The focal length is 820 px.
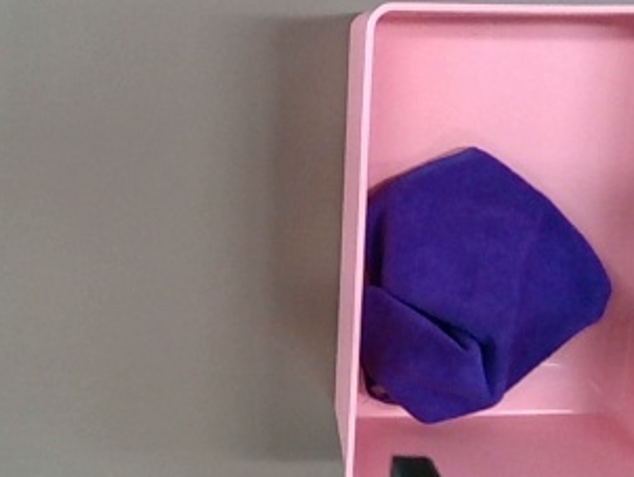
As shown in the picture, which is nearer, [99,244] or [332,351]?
[99,244]

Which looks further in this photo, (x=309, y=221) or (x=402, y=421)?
(x=402, y=421)

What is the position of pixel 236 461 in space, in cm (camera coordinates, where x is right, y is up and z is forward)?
(-6.4, -17.2, 64.1)

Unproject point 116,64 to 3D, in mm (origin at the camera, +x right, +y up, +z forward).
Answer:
(-136, 118, 533)

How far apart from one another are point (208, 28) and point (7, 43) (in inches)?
5.36

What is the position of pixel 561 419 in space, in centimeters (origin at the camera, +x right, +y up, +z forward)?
(18.4, -13.7, 66.1)

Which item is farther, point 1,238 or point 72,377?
point 72,377

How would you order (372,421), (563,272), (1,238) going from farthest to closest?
(372,421) > (563,272) > (1,238)

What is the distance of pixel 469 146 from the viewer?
0.587m

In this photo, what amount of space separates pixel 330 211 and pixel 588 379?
0.245m

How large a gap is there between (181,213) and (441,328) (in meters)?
0.197

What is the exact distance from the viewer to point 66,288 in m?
0.577

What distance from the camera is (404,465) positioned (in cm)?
14.8

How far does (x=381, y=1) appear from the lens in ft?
1.798

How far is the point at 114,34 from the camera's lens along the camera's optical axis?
20.72 inches

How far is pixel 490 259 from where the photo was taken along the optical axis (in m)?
0.578

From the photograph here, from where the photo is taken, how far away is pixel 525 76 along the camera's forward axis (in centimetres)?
58.0

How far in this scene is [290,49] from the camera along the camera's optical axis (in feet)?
1.799

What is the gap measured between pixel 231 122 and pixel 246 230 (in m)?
0.079

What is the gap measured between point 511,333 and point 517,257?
0.170 feet

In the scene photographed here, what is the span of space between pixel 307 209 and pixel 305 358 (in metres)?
0.116

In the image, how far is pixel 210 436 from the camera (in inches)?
24.84

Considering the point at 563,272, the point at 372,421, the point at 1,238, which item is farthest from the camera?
the point at 372,421
